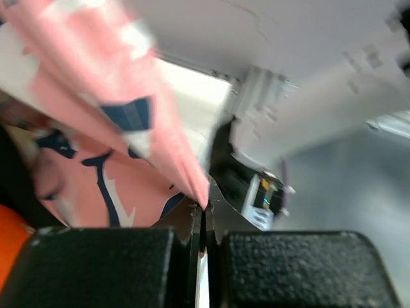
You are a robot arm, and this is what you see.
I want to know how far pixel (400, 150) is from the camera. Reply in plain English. About 518 mm.
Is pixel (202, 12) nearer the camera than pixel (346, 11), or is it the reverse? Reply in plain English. Pixel (346, 11) is closer to the camera.
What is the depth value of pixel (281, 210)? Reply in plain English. Depth: 440 mm.
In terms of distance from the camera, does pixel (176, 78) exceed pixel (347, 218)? Yes
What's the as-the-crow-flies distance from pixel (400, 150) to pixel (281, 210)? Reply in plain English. Looks like 307 mm.
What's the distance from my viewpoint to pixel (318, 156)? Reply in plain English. Somewhere near 498 mm.
